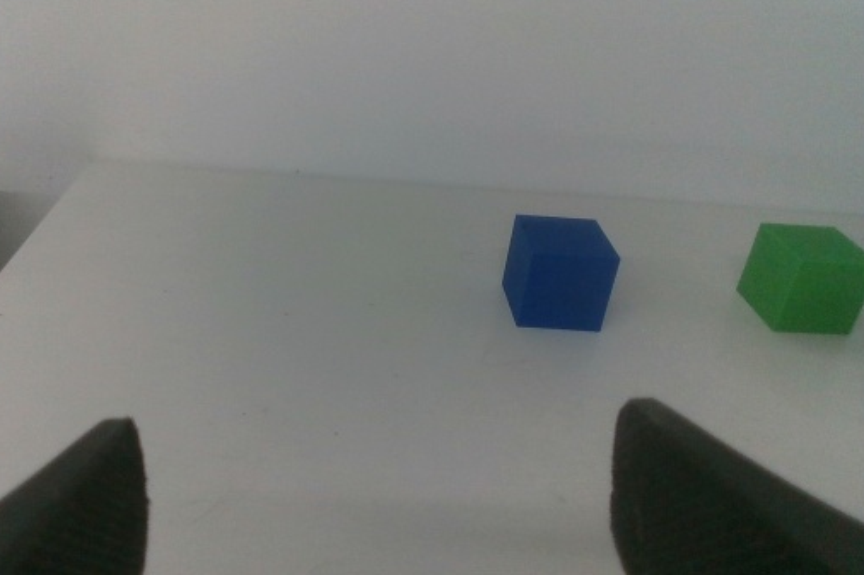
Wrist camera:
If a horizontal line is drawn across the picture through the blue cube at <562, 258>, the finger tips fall below it.
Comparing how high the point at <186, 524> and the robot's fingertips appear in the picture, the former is lower.
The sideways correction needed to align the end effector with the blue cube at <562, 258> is 11.1 cm to the right.
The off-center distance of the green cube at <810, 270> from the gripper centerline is 25.9 cm to the right.
